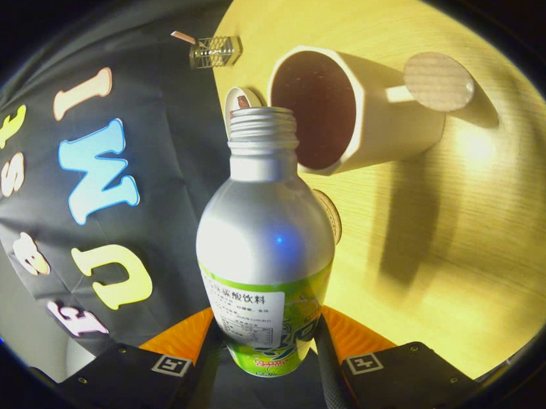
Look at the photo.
[request] Looking at this photo, what's the depth of the spot at (289, 137)? Report lengths in millimetres. Return JSON.
[reply] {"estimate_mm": 81}
[request] Please tell me the depth of the bottle at (265, 241) as seen from the camera. Report lengths in millimetres. Return JSON.
[reply] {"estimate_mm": 73}
[request] the depth at the spot at (239, 296)? Report lengths in millimetres. Return JSON.
[reply] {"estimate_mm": 78}
[request] Tell me the distance from the viewpoint to the spot at (162, 279). Report lengths in millimetres. Return JSON.
[reply] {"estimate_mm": 678}
[request] Compute the depth of the spot at (194, 238) in camera coordinates. Report lengths in millimetres. Return JSON.
[reply] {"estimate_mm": 708}
